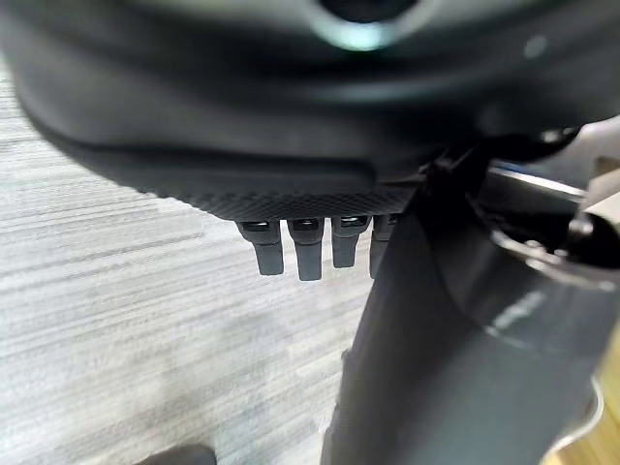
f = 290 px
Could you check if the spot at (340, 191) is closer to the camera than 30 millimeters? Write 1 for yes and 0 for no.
0
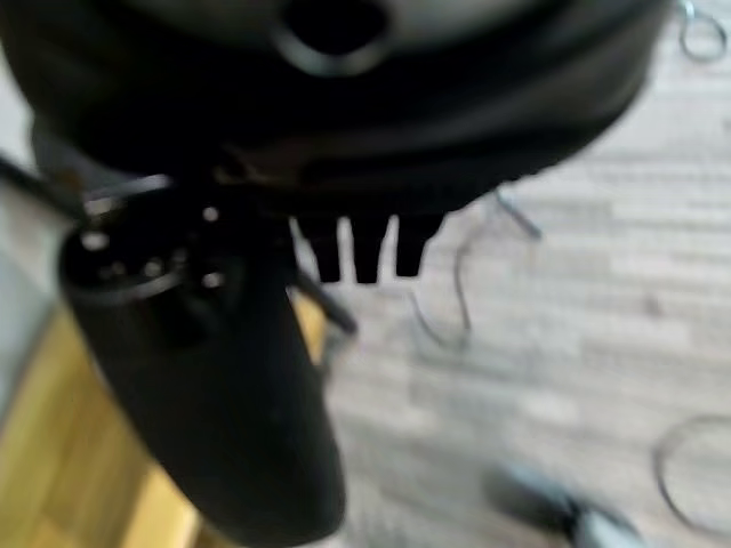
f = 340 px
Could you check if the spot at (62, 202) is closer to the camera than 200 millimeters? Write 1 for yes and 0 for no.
0
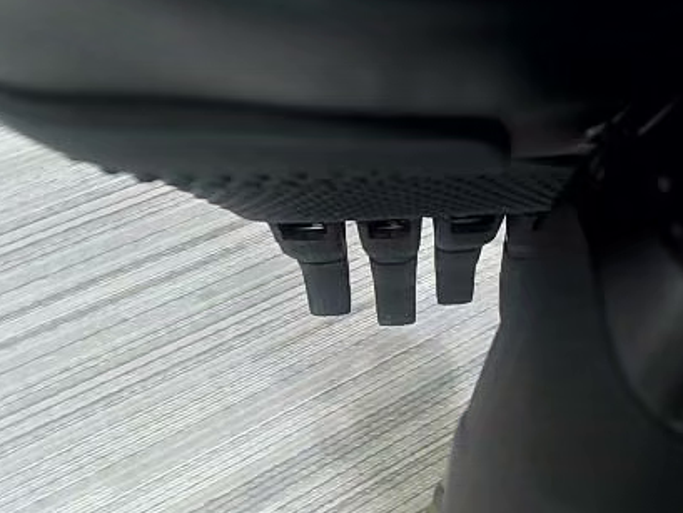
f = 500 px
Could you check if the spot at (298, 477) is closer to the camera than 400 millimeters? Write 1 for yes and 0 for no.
0
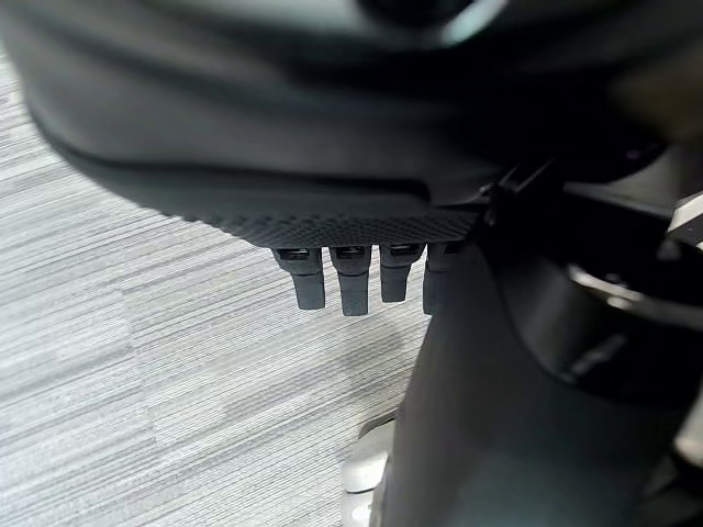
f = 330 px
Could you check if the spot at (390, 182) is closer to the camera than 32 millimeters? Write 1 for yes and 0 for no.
0
